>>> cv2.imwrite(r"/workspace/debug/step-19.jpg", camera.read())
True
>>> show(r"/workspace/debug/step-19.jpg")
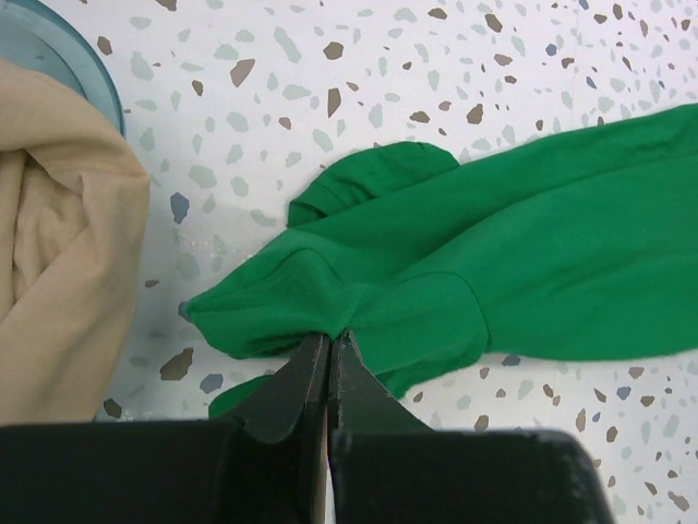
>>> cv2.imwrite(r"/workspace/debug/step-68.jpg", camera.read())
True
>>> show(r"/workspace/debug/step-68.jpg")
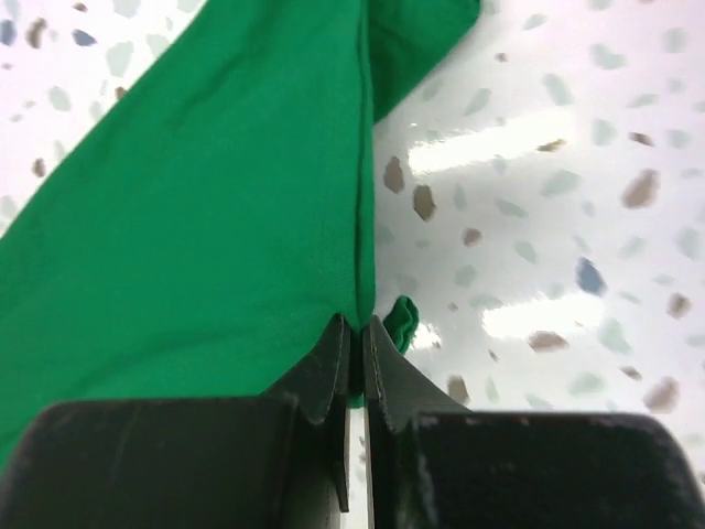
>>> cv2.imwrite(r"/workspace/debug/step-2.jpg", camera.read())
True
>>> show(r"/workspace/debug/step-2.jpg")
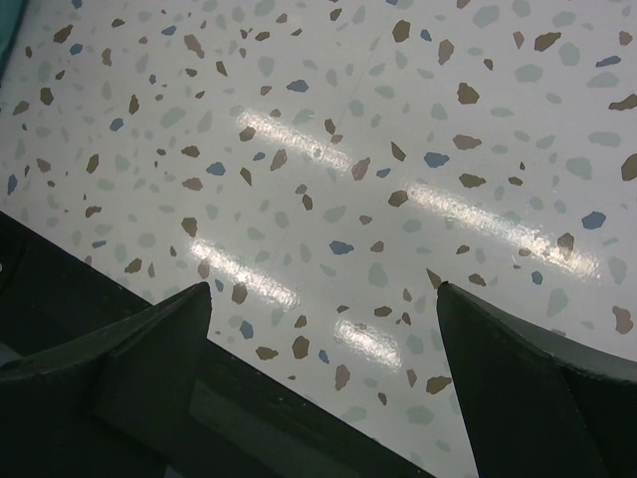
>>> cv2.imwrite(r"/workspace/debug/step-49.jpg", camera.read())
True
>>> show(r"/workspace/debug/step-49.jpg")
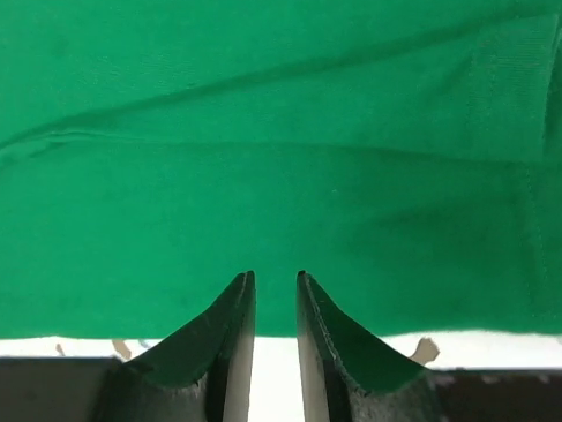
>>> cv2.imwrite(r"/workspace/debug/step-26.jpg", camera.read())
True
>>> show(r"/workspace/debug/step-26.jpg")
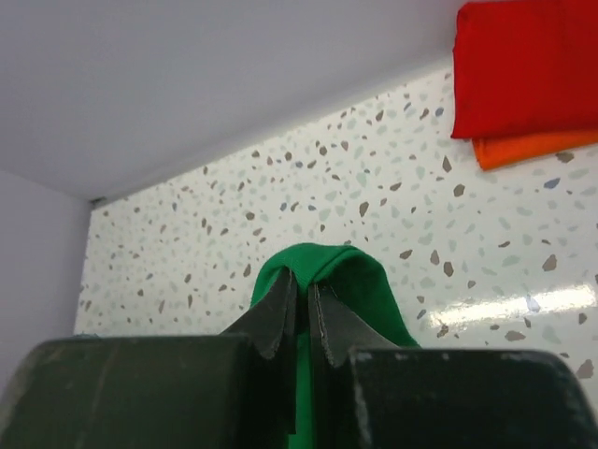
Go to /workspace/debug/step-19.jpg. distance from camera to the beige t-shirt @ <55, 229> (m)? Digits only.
0.187
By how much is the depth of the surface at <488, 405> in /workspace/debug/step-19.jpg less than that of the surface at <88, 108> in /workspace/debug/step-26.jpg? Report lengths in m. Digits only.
0.291
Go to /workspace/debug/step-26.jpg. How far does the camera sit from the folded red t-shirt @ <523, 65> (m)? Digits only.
0.461
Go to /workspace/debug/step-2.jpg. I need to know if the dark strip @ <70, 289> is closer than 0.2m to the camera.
no
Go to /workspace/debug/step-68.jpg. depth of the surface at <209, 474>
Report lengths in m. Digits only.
0.030
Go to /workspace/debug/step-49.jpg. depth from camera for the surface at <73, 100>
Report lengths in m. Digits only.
0.210
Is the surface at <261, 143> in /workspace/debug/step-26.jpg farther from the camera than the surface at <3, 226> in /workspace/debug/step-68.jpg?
yes
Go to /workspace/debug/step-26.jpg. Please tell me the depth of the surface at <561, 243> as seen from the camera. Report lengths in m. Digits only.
0.435
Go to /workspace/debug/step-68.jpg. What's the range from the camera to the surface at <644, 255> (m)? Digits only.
0.236
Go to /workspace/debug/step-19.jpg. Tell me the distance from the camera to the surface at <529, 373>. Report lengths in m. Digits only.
0.374
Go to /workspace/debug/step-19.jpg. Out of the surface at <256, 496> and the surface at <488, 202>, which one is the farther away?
surface at <488, 202>
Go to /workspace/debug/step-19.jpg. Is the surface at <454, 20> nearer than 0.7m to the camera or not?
yes
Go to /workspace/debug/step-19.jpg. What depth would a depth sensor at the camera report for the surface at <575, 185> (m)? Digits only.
0.394
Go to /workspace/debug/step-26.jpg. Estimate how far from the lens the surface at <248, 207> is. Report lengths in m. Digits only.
0.683
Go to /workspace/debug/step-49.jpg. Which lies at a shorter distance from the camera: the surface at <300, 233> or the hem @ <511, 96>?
hem @ <511, 96>
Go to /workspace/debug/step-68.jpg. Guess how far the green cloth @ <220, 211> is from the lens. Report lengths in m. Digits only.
0.258
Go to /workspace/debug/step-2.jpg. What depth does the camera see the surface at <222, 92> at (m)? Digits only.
0.355
